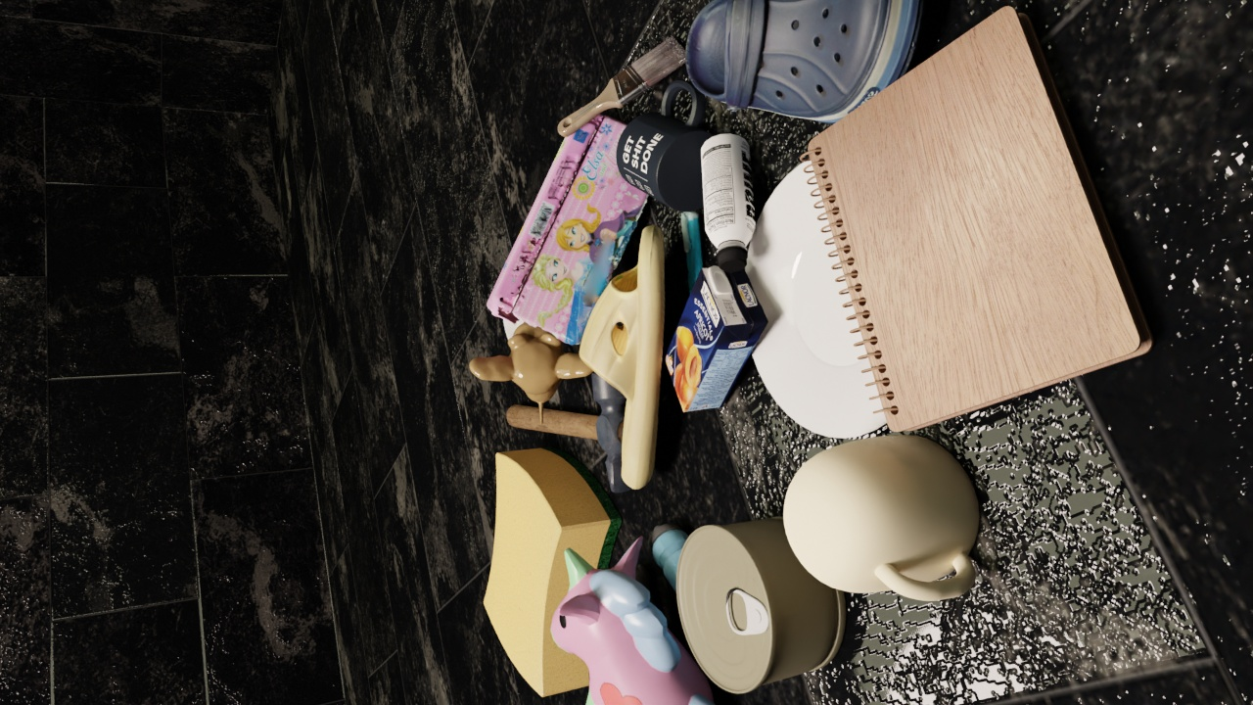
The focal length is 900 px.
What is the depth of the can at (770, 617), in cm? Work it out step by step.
Edges: (754, 520), (753, 690)
Real size ~ 13.6 cm
Apparent size = sqrt((754 - 753)**2 + (690 - 520)**2) = 170 px
Distance from the camera = focal length * real size / apparent size = 900 * 13.6 / 170 = 72.0 cm
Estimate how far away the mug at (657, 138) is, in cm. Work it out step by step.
Edges: (677, 79), (677, 211)
Real size ~ 11.6 cm
Apparent size = 211 - 79 = 132 px
Distance from the camera = focal length * real size / apparent size = 900 * 11.6 / 132 = 79.1 cm
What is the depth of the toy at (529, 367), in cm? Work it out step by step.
Edges: (476, 357), (541, 422)
Real size ~ 10.1 cm
Apparent size = sqrt((541 - 476)**2 + (422 - 357)**2) = 92 px
Distance from the camera = focal length * real size / apparent size = 900 * 10.1 / 92 = 98.8 cm
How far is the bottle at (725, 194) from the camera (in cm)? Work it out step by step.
Edges: (723, 133), (734, 272)
Real size ~ 11.3 cm
Apparent size = sqrt((734 - 723)**2 + (272 - 133)**2) = 139 px
Distance from the camera = focal length * real size / apparent size = 900 * 11.3 / 139 = 73.2 cm
